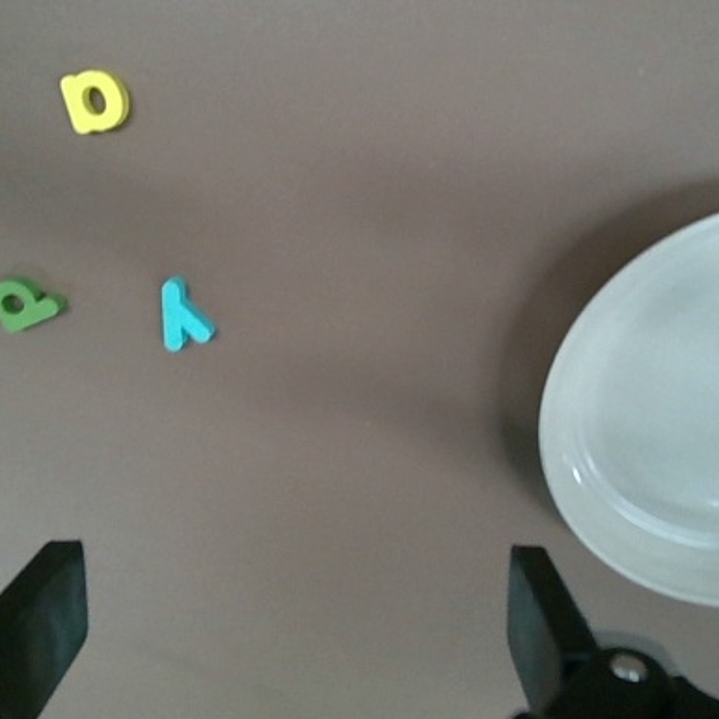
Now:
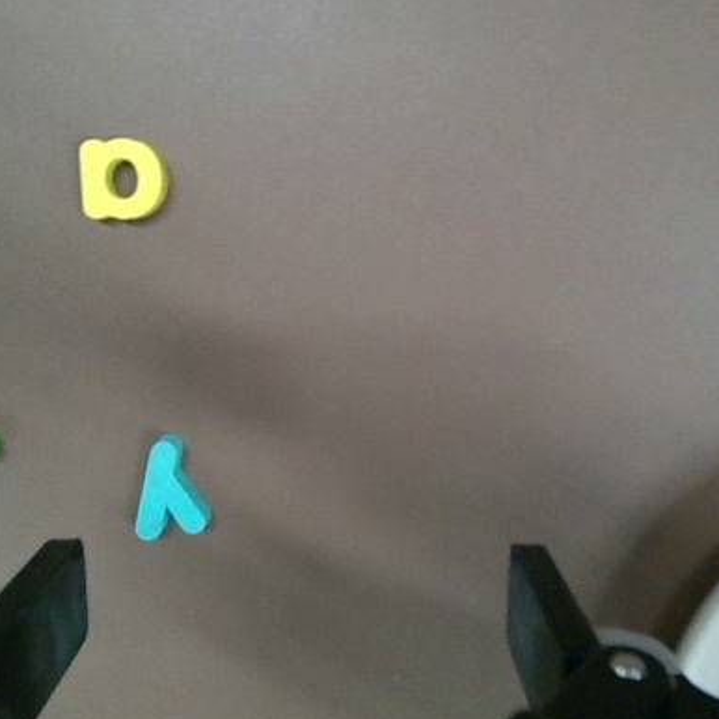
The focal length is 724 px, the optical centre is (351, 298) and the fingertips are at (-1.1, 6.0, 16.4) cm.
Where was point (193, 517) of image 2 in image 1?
[201, 331]
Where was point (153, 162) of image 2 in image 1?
[113, 85]
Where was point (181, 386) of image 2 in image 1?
[173, 241]
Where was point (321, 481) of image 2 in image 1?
[286, 291]
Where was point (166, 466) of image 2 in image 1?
[175, 299]
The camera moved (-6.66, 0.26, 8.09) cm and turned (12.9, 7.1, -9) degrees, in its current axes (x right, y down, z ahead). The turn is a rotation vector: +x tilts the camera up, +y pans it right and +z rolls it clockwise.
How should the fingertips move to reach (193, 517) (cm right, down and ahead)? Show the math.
Match in image 1: (201, 331)
Lens distortion: small
Without the rotation = (201, 331) rotated by (-12.9, -7.1, 9) degrees = (81, 469)
Shift in x = 81 − 193 = -112 px
Pixels from centre = 81 − 351 = -270 px
Depth = (focal length × move right − pixels from centre × move ahead) / shift = (724 × (-6.66) − (-270) × 8.09) / (-112) = (-4821.84 − (-2184.3)) / (-112) = -2637.54 / (-112) = 23.5 cm
Right of the camera = (x − centre x) × depth / focal length = (193 − 351) × 23.5 / 724 = -5.1 cm
Down from the camera = (y − centre y) × depth / focal length = (517 − 298) × 23.5 / 724 = 7.1 cm
From the fingertips = (right, down, depth) − fingertips = (-5.1, 7.1, 23.5) − (-1.1, 6.0, 16.4) = (-4.0, 1.1, 7.1) cm
Would the fingertips close on that exact spot? no
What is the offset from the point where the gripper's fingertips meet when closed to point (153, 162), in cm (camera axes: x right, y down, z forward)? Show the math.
Match in image 1: (113, 85)
Lens distortion: small
Without the rotation = (113, 85) rotated by (-12.9, -7.1, 9) degrees = (47, 206)
Shift in x = 47 − 153 = -106 px
Pixels from centre = 47 − 351 = -304 px
Depth = (focal length × move right − pixels from centre × move ahead) / shift = (724 × (-6.66) − (-304) × 8.09) / (-106) = (-4821.84 − (-2459.36)) / (-106) = -2362.48 / (-106) = 22.3 cm
Right of the camera = (x − centre x) × depth / focal length = (153 − 351) × 22.3 / 724 = -6.1 cm
Down from the camera = (y − centre y) × depth / focal length = (162 − 298) × 22.3 / 724 = -4.2 cm
From the fingertips = (right, down, depth) − fingertips = (-6.1, -4.2, 22.3) − (-1.1, 6.0, 16.4) = (-5.0, -10.2, 5.9) cm
Would the fingertips close on that exact spot? no
